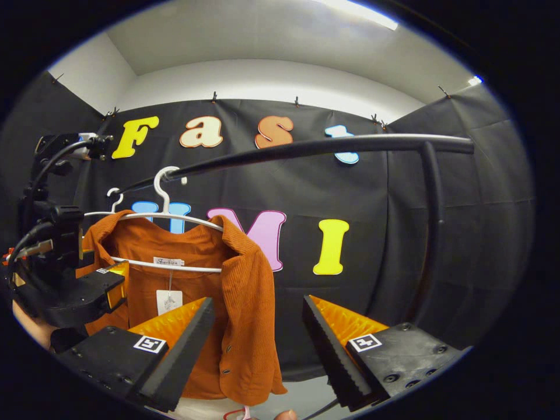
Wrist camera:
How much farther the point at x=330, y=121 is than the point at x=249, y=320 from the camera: 697 mm.
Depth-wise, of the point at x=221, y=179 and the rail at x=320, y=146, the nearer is the rail at x=320, y=146.
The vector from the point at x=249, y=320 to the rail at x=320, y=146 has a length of 307 mm.
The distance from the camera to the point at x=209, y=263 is 282 mm.
